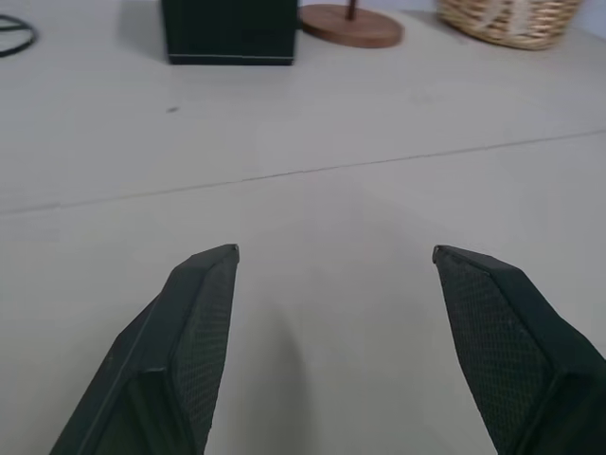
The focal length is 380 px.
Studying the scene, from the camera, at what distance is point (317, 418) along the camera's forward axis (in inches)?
4.81

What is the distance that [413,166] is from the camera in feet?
0.81

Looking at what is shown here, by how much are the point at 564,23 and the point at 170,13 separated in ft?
1.59

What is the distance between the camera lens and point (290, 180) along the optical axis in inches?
8.59

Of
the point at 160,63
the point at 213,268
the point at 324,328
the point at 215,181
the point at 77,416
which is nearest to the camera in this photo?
the point at 77,416

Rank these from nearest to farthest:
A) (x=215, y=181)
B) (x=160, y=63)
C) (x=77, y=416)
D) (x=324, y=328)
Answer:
(x=77, y=416) < (x=324, y=328) < (x=215, y=181) < (x=160, y=63)

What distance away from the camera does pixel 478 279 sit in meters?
0.08

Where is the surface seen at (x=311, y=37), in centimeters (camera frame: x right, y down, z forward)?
(1.0, -21.8, 42.3)

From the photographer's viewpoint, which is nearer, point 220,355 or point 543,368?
point 543,368

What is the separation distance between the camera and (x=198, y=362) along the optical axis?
0.07 m

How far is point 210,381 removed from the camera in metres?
0.07

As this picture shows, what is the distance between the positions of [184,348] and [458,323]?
6.3 centimetres

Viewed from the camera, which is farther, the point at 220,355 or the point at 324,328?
the point at 324,328

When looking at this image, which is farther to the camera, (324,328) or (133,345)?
(324,328)

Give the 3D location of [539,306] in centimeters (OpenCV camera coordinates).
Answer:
(4.3, 1.4, 6.7)

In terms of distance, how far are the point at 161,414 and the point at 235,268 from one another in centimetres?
4.6

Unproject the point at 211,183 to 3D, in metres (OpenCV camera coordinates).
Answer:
(-0.051, -0.025, 0.209)

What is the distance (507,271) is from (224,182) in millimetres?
164

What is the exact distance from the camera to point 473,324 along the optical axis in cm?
8.1

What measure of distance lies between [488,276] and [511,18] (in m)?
0.52

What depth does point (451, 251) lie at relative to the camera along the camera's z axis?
0.307 ft

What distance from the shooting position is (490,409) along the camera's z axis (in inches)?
2.85

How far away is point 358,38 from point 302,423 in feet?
1.33
